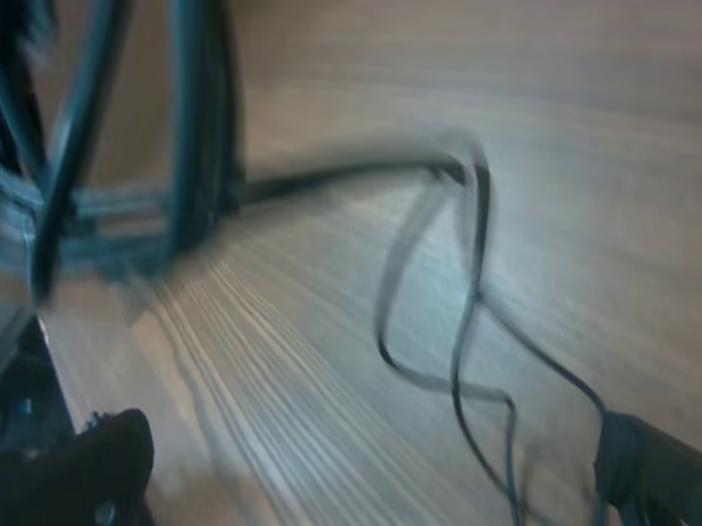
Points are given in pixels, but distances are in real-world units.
- direct distance pixel (547, 82)–pixel (522, 436): 274 millimeters
- nearer item, pixel (522, 436) vs pixel (531, 25): Pixel (522, 436)
- camera-nearest of pixel (383, 421) and pixel (82, 297): Pixel (383, 421)
- nearer of pixel (253, 212) and pixel (144, 456): Pixel (144, 456)
- d(pixel (144, 456), pixel (383, 421)): 273 millimeters
- depth to pixel (547, 82): 373 millimeters
